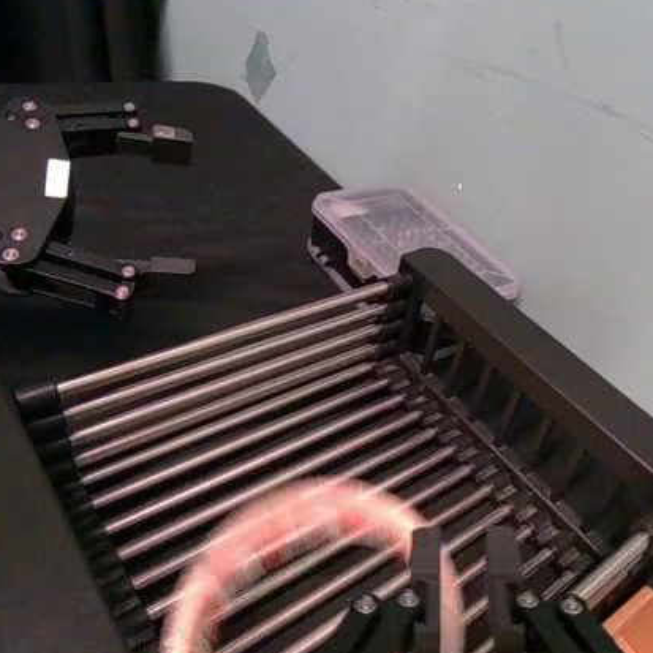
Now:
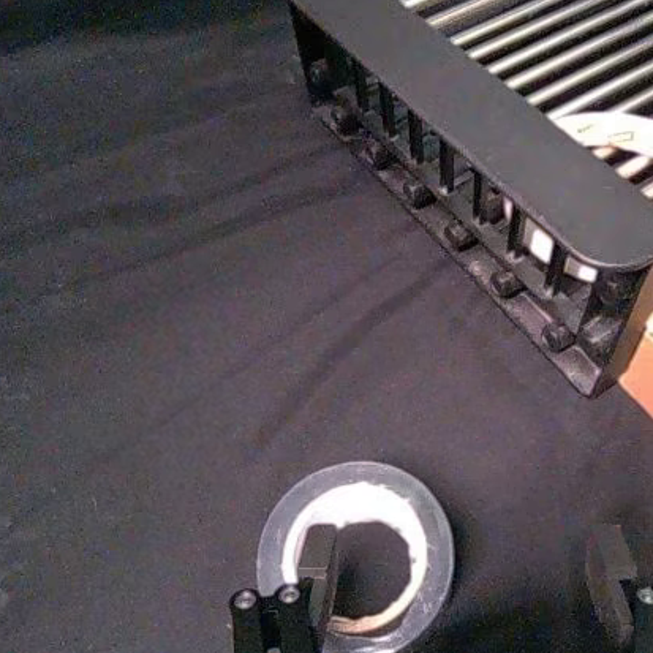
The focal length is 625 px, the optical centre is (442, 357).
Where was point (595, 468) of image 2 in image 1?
out of view
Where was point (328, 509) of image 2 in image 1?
out of view
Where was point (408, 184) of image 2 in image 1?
out of view
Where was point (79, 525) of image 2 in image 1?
out of view
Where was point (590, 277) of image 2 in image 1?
out of view
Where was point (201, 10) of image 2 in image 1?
out of view
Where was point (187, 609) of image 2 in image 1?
out of view
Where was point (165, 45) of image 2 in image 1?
out of view
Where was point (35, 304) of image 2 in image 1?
out of view
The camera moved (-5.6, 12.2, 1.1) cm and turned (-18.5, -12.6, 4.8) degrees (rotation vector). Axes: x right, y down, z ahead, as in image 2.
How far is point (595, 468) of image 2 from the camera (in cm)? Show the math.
Same point in image 1: out of view, so can't triangulate
Depth ≈ 22.3 cm
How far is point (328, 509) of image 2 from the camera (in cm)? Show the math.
Same point in image 1: out of view, so can't triangulate
Depth ≈ 19.8 cm
